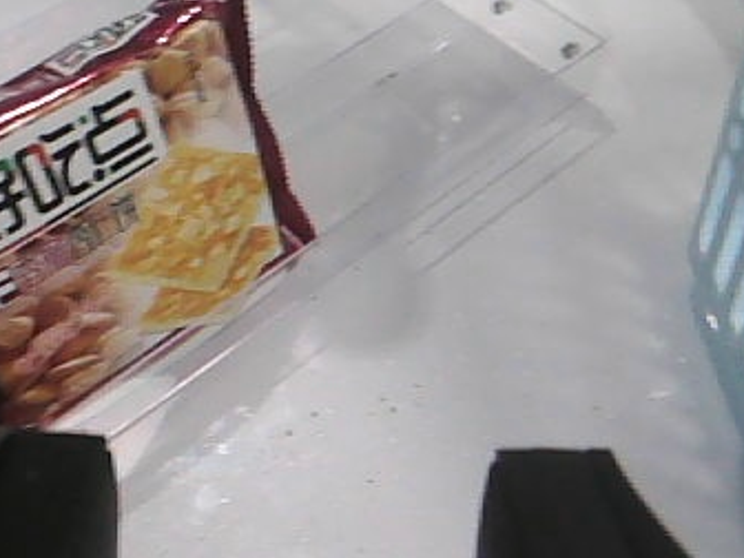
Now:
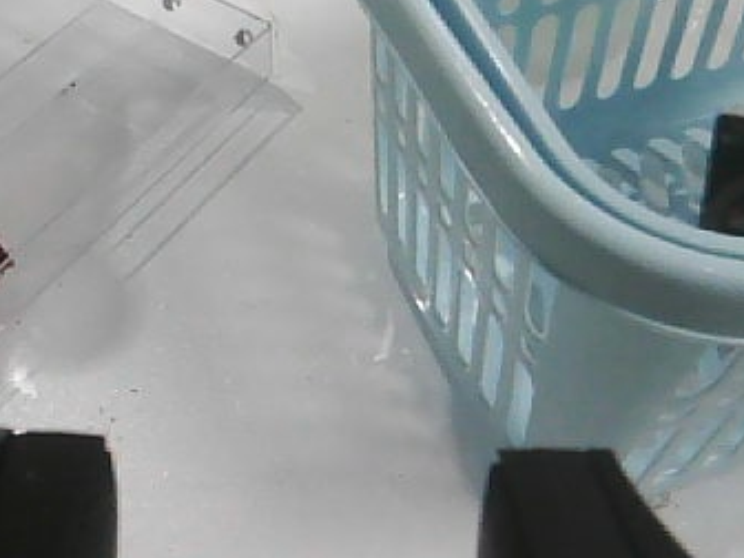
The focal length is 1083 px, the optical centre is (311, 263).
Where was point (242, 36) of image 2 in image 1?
[569, 49]
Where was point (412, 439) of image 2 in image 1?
[700, 490]
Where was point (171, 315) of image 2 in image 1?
[461, 317]
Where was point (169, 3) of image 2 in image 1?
[499, 7]
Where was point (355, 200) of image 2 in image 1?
[661, 232]
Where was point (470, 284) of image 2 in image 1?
out of view
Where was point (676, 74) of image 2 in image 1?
out of view
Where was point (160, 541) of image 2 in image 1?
[430, 538]
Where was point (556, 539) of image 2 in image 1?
on the gripper
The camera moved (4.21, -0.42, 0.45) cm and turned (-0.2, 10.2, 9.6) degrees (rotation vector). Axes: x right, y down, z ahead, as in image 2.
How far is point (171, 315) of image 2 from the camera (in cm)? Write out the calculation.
In image 1: (461, 317)
Lens distortion: small
Without the rotation = (461, 317) rotated by (0.2, -10.2, -9.6) degrees = (275, 303)
Shift in x = 275 - 171 = 104 px
Pixels from centre = 275 - 311 = -36 px
Depth = (focal length × move right - pixels from centre × move ahead) / shift = (1083 × 4.21 - (-36) × 0.45) / 104 = (4559.43 - (-16.2)) / 104 = 4575.63 / 104 = 44.0 cm
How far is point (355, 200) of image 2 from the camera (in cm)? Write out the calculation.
In image 1: (661, 232)
Lens distortion: small
Without the rotation = (661, 232) rotated by (0.2, -10.2, -9.6) degrees = (449, 190)
Shift in x = 449 - 355 = 94 px
Pixels from centre = 449 - 311 = 138 px
Depth = (focal length × move right - pixels from centre × move ahead) / shift = (1083 × 4.21 - 138 × 0.45) / 94 = (4559.43 - 62.1) / 94 = 4497.33 / 94 = 47.8 cm
